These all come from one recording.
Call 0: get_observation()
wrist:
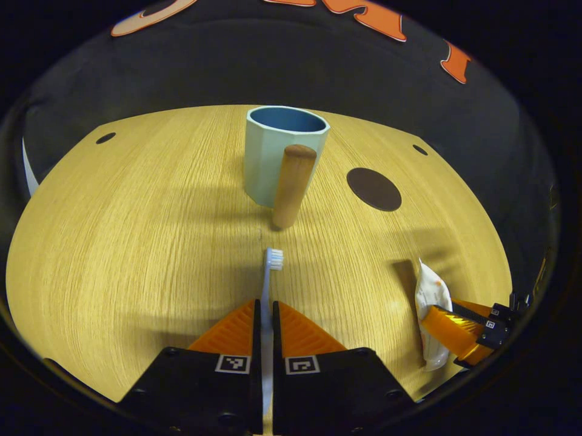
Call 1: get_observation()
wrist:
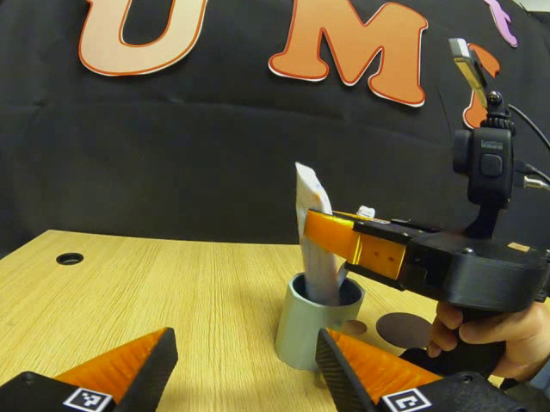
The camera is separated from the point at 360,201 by 65.0 cm.
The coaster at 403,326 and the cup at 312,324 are 21.1 cm apart.
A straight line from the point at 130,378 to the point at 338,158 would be 59.8 cm long.
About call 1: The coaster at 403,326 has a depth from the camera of 35.5 cm.
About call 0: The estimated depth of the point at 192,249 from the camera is 15.9 cm.
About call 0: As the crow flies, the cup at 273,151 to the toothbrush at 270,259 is 10.4 cm.
